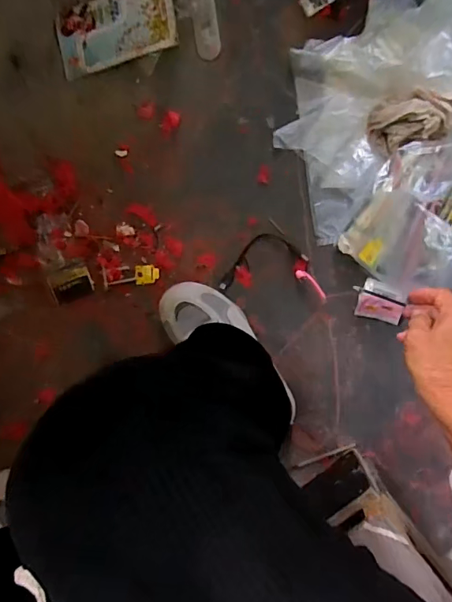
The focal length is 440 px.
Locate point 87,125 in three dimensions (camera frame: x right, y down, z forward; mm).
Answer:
(-207, -263, 687)

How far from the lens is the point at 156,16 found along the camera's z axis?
66.4 cm

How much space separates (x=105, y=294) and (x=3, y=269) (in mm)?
159

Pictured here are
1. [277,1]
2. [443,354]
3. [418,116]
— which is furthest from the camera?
[277,1]

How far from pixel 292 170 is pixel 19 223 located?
413 millimetres

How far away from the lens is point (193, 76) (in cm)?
66.3

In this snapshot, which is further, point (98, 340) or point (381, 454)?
point (98, 340)

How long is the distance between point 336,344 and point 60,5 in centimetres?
66.8

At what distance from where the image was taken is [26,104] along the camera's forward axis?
70.4cm

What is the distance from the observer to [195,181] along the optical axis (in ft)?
2.135

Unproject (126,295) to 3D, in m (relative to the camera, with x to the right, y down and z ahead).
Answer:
(-0.149, -0.008, 0.672)

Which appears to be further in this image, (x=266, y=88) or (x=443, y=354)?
(x=266, y=88)

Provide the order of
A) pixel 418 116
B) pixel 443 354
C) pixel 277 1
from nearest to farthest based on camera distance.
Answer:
1. pixel 443 354
2. pixel 418 116
3. pixel 277 1

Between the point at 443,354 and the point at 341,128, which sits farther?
the point at 341,128

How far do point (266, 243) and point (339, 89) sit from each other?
23.3 centimetres

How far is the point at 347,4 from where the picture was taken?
2.065 ft

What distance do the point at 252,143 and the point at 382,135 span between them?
0.176 m

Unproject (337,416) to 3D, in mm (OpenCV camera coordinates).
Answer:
(159, 165, 625)

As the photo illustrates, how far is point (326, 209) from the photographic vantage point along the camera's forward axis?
0.630 meters

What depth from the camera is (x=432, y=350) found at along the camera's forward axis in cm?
39.3

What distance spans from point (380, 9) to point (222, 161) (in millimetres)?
292

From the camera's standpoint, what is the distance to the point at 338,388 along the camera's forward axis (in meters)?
0.626

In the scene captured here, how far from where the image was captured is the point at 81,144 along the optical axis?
685 mm
